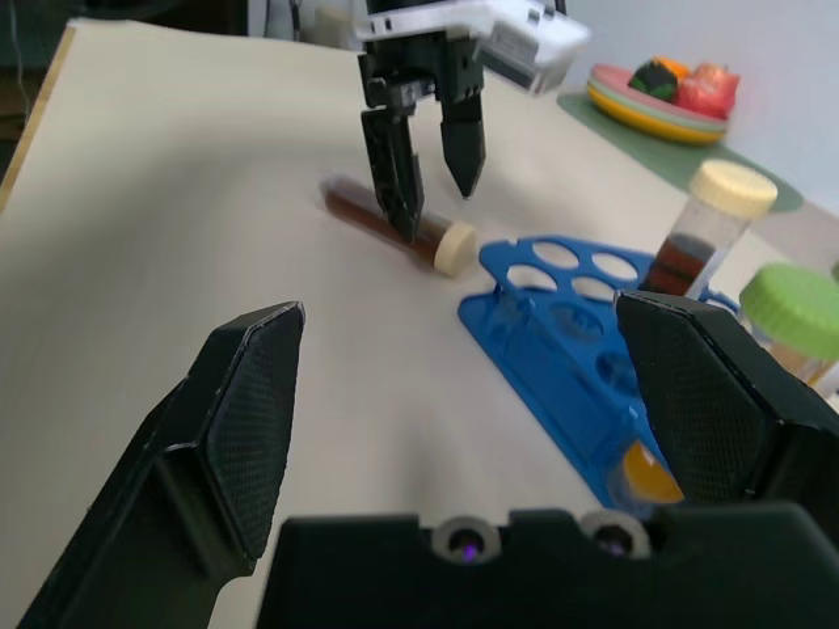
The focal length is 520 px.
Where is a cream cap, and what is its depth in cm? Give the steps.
Location: (729, 186)
Edge pixels: (698, 170), (769, 206)
Size in the image = sqrt((769 - 698)^2 + (206 - 170)^2) = 80 px
Actual size ≈ 3.2 cm
Distance from the camera = focal length * actual size / size in the image = 520 * 3.2 / 80 = 20.8 cm
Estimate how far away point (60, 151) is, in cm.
33.9
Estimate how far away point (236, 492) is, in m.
0.068
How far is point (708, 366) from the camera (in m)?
0.073
